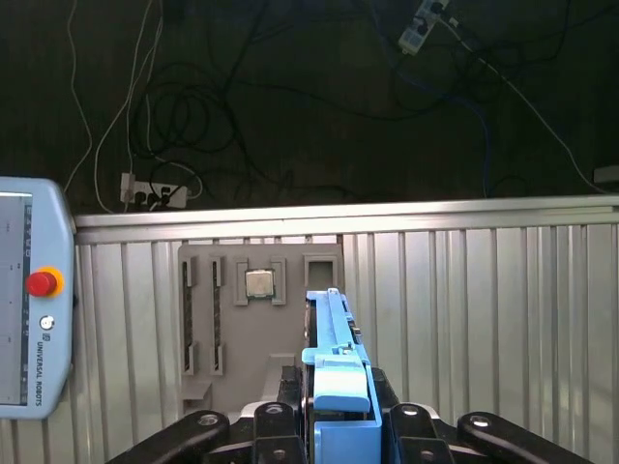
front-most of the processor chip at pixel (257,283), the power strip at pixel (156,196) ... The processor chip
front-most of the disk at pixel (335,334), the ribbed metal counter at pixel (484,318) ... The disk
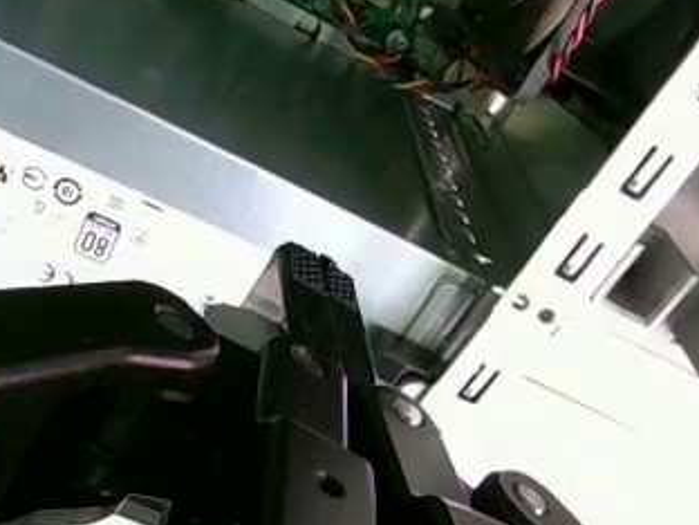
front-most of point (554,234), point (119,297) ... Point (119,297)
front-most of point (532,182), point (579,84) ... Point (579,84)
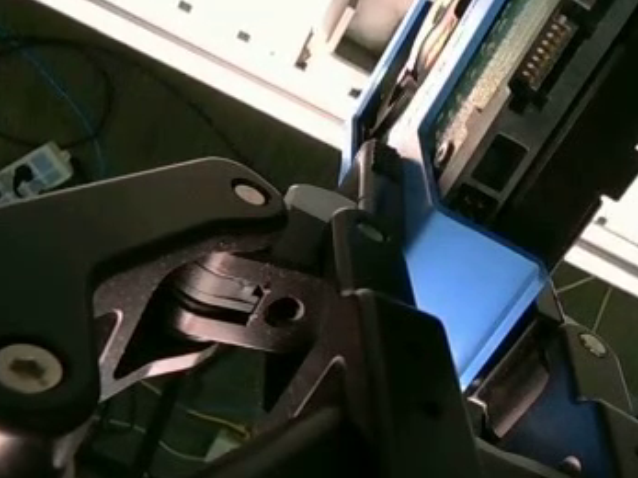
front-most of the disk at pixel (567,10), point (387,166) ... The disk at pixel (567,10)
